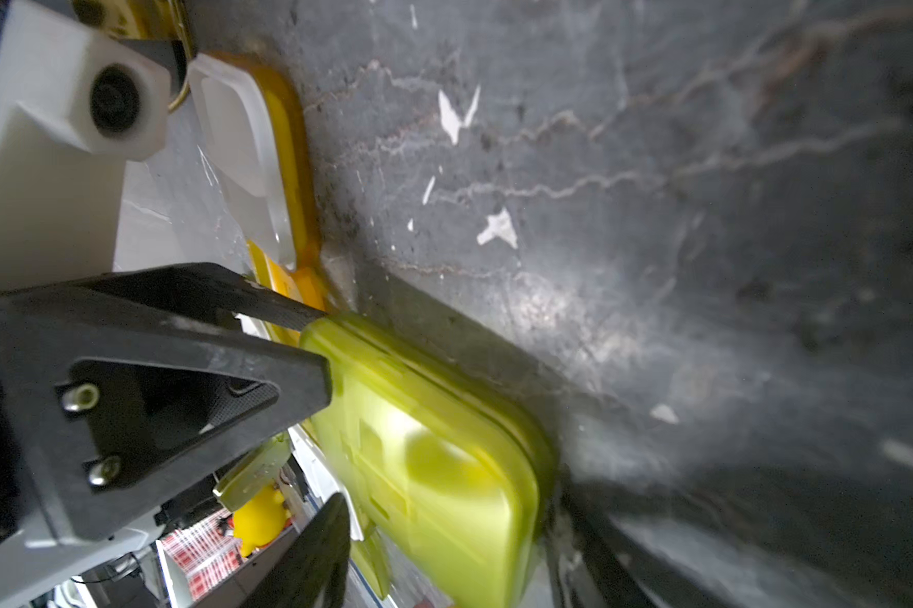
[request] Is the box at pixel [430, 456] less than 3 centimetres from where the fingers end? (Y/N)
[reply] Y
